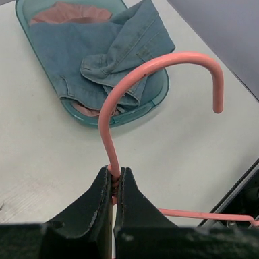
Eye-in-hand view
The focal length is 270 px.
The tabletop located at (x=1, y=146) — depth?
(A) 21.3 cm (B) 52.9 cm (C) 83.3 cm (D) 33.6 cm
B
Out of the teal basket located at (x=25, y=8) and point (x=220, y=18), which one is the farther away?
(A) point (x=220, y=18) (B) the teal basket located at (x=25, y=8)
A
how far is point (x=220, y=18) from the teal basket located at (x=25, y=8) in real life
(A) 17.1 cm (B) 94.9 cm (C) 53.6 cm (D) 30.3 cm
C
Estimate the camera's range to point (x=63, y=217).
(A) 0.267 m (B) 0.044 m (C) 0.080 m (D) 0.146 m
C
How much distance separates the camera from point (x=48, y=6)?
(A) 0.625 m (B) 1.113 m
A
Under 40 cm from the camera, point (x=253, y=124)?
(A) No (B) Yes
A
